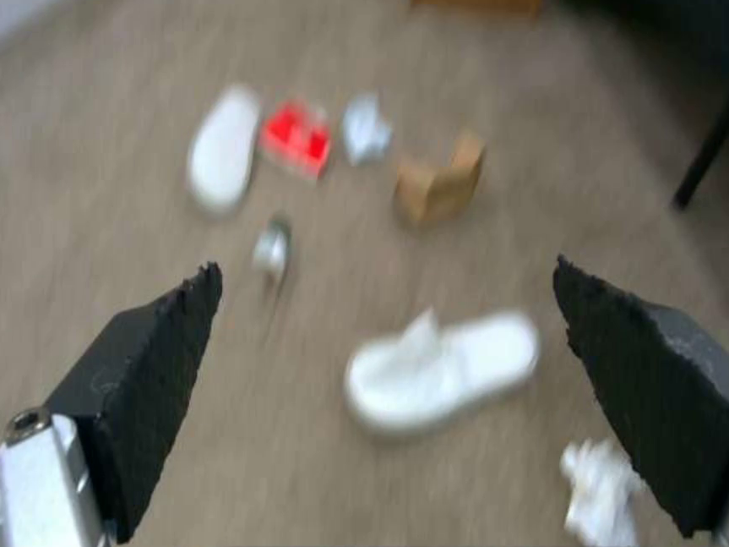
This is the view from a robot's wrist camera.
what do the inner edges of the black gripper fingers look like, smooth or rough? they look rough and jagged, like worn foam or rubber.
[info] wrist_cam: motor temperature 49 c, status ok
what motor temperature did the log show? 49 c
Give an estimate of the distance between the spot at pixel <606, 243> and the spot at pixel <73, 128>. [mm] 1068
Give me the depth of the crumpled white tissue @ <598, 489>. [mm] 469
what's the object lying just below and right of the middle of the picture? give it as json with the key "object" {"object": "white slipper"}
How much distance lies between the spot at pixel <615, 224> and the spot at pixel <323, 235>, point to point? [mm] 535
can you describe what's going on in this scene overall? a gripper is looking down at a brownish carpet with a bunch of stuff scattered on it. there's some white footwear, crumpled tissue-like bits, a red item and a folded brown paper or cardboard piece. the picture is pretty blurry.
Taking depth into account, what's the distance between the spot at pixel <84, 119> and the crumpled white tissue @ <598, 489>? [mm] 1059
